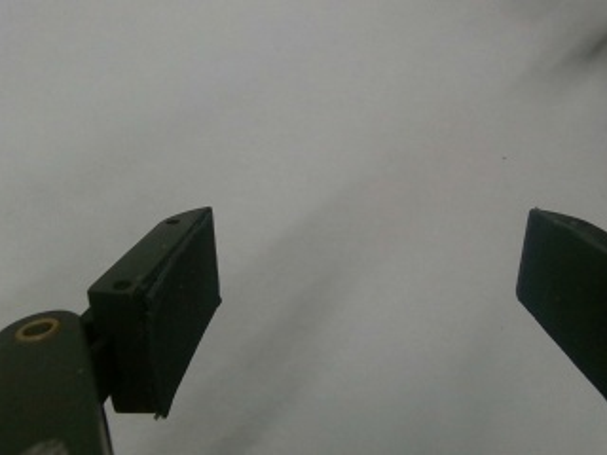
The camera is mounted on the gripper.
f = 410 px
The camera is separated from the surface at (412,141) by 22 centimetres.
In this image, the depth of the surface at (27,349) is roughly 6 centimetres.
Between the surface at (552,300) and the surface at (165,435), the one that comes first in depth is the surface at (552,300).
Seen from the camera, the surface at (321,182) lies at a depth of 20 centimetres.
Relative to the camera, the surface at (568,364) sits at a depth of 17 centimetres.
From the viewpoint of this photo, the surface at (363,423) is 15 centimetres away.
